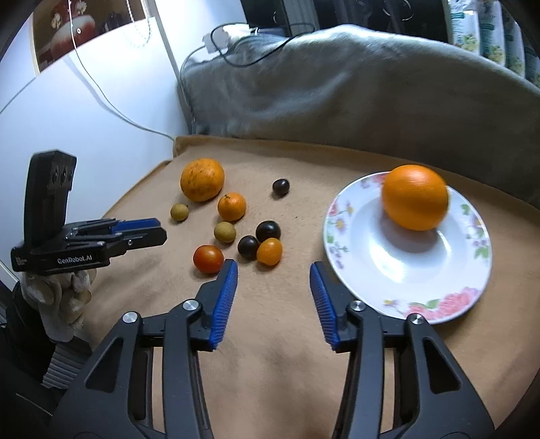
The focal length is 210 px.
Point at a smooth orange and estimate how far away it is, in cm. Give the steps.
Pixel: (231, 205)
Opposite edges: (224, 194), (240, 218)
Span in the image = √((240 − 224)² + (218 − 194)²) = 29 px
Actual span ≈ 3.5 cm
Distance = focal length × actual span ÷ span in the image = 210 × 3.5 ÷ 29 = 25.3 cm
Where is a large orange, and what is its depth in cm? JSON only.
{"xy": [415, 194], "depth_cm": 15.4}
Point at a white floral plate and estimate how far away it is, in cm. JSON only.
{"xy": [434, 273], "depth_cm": 14.5}
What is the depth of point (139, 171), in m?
0.41
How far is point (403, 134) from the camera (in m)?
0.22
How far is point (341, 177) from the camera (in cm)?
27.2
